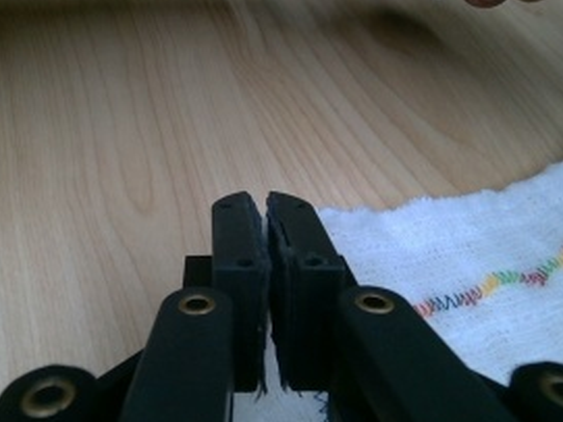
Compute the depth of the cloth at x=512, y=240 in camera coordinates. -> 17.0 centimetres
